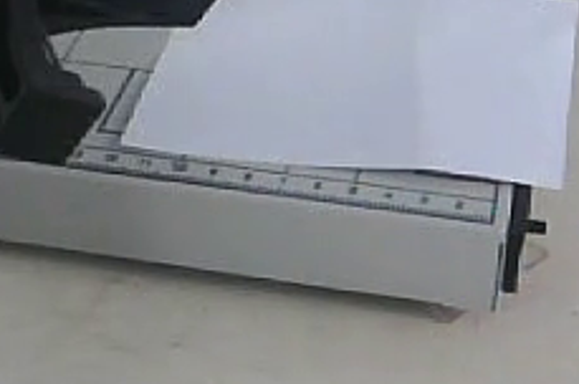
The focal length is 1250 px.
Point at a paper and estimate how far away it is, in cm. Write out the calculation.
Position in the image: (372, 69)
Edge pixels: (162, 53), (573, 88)
Size in the image = sqrt((573 - 162)^2 + (88 - 53)^2) = 412 px
Physical size ≈ 13.0 cm
Depth = focal length * physical size / size in the image = 1250 * 13.0 / 412 = 39.4 cm
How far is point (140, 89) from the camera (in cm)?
38.3
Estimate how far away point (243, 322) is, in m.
0.362
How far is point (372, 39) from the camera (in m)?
0.401
